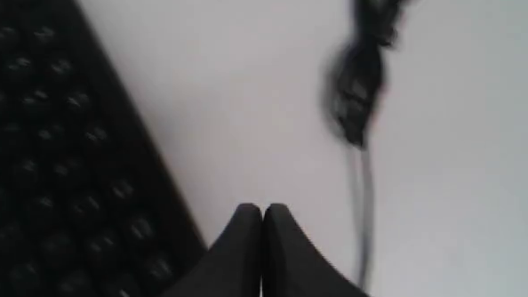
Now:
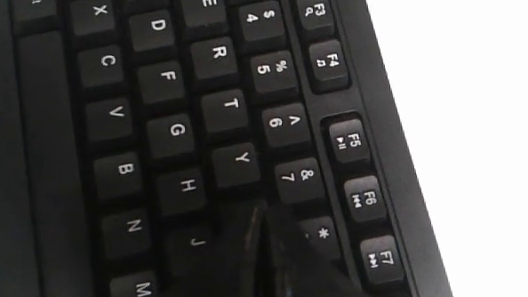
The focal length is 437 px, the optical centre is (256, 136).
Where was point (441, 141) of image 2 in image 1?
[135, 27]
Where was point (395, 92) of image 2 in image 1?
[101, 3]
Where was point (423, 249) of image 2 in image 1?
[113, 90]
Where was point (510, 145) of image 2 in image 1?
[178, 18]
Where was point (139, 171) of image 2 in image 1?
out of view
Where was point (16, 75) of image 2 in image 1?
out of view
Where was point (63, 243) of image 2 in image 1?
out of view
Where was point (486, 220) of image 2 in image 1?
[168, 68]
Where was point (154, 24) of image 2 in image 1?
out of view
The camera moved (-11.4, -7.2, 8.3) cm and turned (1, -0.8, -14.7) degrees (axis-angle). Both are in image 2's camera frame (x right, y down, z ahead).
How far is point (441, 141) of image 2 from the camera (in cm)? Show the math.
Match in image 1: (135, 27)
Lens distortion: small
Without the rotation = (135, 27) rotated by (-1, 0.8, 14.7) degrees = (172, 9)
Shift in x = 172 − 441 = -269 px
Pixels from centre = 172 − 256 = -84 px
Depth = (focal length × move right − pixels from centre × move ahead) ÷ shift = (437 × (-11.4) − (-84) × 8.3) ÷ (-269) = (-4981.8 − (-697.2)) ÷ (-269) = -4284.6 ÷ (-269) = 15.9 cm
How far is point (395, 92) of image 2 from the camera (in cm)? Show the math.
Match in image 1: (101, 3)
Lens distortion: small
Without the rotation = (101, 3) rotated by (-1, 0.8, 14.7) degrees = (146, -22)
Shift in x = 146 − 395 = -249 px
Pixels from centre = 146 − 256 = -110 px
Depth = (focal length × move right − pixels from centre × move ahead) ÷ shift = (437 × (-11.4) − (-110) × 8.3) ÷ (-249) = (-4981.8 − (-913)) ÷ (-249) = -4068.8 ÷ (-249) = 16.3 cm
